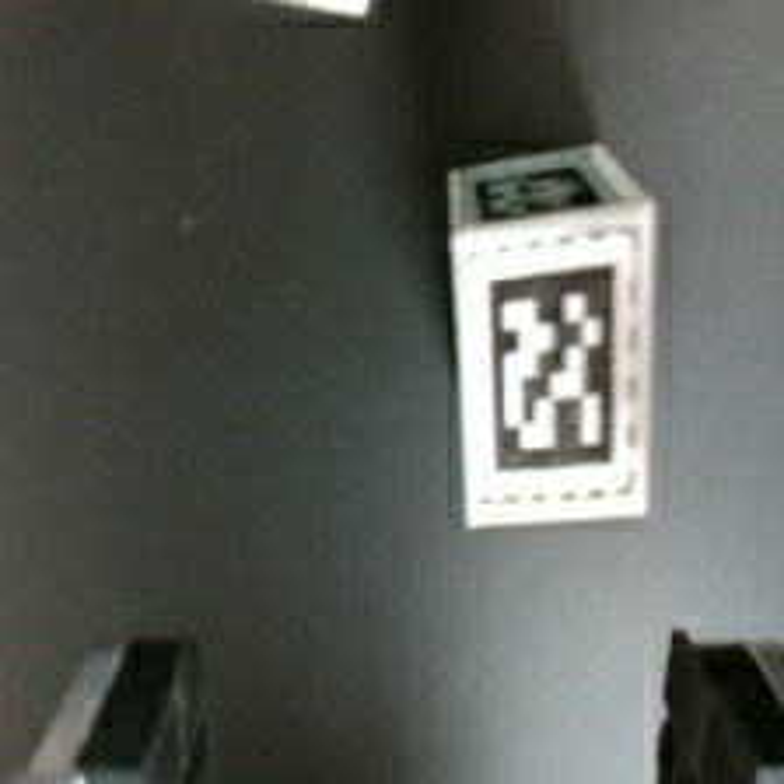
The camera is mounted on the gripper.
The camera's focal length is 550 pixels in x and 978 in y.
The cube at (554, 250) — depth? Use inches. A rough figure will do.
3

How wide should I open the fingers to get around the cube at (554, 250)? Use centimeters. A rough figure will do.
3

